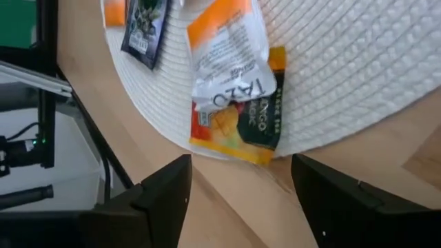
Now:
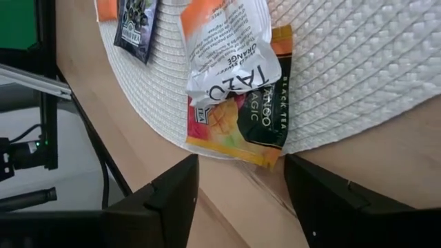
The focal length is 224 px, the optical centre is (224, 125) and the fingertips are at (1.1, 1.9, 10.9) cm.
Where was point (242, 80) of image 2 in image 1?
[243, 90]
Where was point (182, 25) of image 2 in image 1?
[189, 37]
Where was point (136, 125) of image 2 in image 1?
[141, 126]
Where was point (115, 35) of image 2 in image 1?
[122, 41]
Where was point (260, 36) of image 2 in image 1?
[258, 53]
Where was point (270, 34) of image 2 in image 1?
[267, 53]
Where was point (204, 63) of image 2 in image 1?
[208, 73]
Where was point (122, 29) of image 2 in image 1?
[130, 36]
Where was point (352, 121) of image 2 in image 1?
[333, 130]
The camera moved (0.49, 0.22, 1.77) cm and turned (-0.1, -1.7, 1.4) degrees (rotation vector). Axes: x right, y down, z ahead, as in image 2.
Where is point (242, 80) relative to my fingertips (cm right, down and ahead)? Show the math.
Same point in image 1: (243, 90)
Lens distortion: small
Without the rotation = (243, 90) rotated by (0.1, 1.7, -1.4) degrees = (249, 89)
Disparity in y = 89 - 80 = 9 px, too small to triangulate
Estimated depth ≈ 11.3 cm
Right of the camera = (x - centre x) × depth / focal length = (242 - 224) × 11.3 / 224 = 0.9 cm
Down from the camera = (y - centre y) × depth / focal length = (80 - 125) × 11.3 / 224 = -2.3 cm
Offset = (right, down, depth) - fingertips = (0.9, -2.3, 11.3) - (1.1, 1.9, 10.9) = (-0.2, -4.2, 0.4) cm
Would closing now pinch that exact spot? no
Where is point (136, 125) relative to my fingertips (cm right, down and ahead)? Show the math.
Same point in image 1: (141, 126)
Lens distortion: small, but there's too little parallax to triangulate reliably
Estimated depth ≈ 22.4 cm
Right of the camera = (x - centre x) × depth / focal length = (136 - 224) × 22.4 / 224 = -8.8 cm
Down from the camera = (y - centre y) × depth / focal length = (125 - 125) × 22.4 / 224 = 0.0 cm
Offset = (right, down, depth) - fingertips = (-8.8, 0.0, 22.4) - (1.1, 1.9, 10.9) = (-9.9, -1.9, 11.5) cm
Would closing now pinch that exact spot? no
